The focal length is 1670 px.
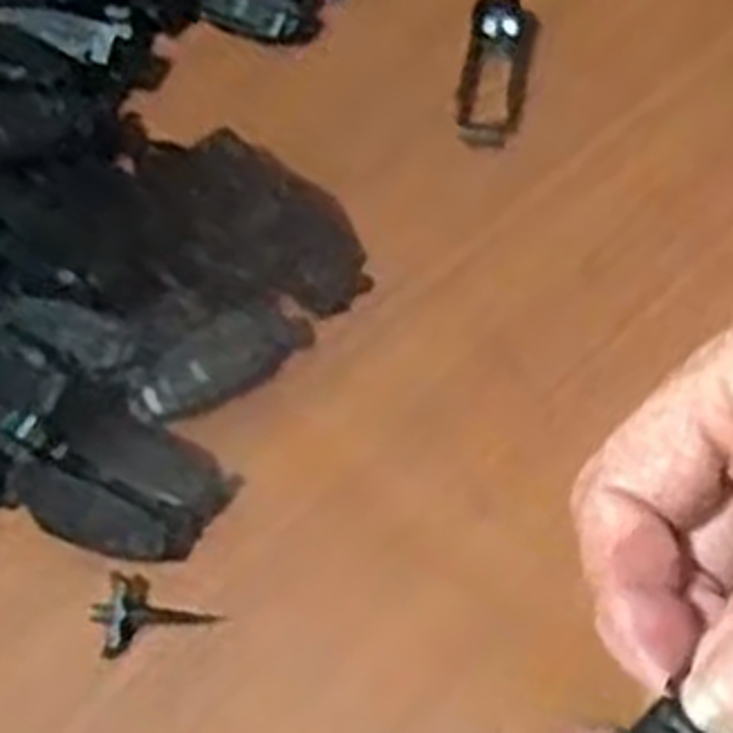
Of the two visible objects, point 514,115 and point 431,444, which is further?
point 514,115

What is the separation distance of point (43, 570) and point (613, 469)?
0.22m

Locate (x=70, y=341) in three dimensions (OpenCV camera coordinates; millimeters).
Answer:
(-80, -7, 468)

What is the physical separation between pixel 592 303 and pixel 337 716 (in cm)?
14.1

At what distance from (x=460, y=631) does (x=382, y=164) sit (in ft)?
0.52

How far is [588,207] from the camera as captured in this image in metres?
0.51

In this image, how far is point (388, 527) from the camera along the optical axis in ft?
1.51

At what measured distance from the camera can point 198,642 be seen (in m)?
0.45

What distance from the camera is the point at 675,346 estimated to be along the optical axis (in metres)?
0.48

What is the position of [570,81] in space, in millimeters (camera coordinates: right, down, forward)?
(66, -93, 535)

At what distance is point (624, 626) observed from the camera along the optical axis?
0.923 ft

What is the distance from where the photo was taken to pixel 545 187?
516 mm

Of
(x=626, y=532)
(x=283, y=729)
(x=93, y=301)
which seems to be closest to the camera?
(x=626, y=532)

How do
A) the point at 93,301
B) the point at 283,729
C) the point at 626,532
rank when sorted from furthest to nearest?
1. the point at 93,301
2. the point at 283,729
3. the point at 626,532

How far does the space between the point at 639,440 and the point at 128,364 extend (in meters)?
0.21

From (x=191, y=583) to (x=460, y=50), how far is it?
19.9 cm

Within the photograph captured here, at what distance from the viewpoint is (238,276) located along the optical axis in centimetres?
50.0

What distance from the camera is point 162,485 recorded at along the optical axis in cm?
46.5

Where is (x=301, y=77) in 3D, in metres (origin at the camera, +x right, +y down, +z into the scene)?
(-0.022, -0.096, 0.554)

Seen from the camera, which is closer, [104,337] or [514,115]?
[104,337]

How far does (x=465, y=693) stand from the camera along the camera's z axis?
1.423 ft

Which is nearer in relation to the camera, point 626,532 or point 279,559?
point 626,532

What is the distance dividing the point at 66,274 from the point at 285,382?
0.229ft
